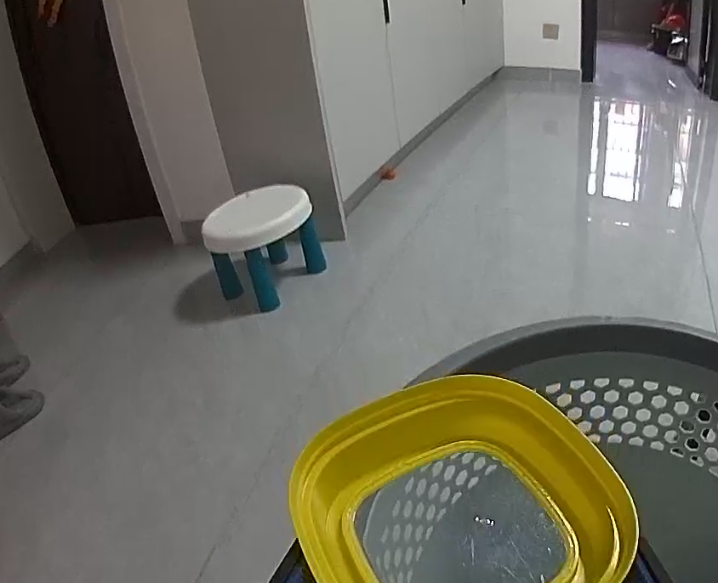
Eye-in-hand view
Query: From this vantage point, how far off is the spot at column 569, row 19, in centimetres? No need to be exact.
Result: 258 cm
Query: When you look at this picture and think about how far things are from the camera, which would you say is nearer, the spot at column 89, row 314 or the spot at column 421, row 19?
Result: The spot at column 89, row 314
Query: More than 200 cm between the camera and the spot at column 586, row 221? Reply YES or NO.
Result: NO
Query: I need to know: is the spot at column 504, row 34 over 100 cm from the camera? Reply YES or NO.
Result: YES
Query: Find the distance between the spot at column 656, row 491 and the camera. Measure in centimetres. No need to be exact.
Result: 28 cm
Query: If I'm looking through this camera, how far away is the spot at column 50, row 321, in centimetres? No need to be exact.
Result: 148 cm
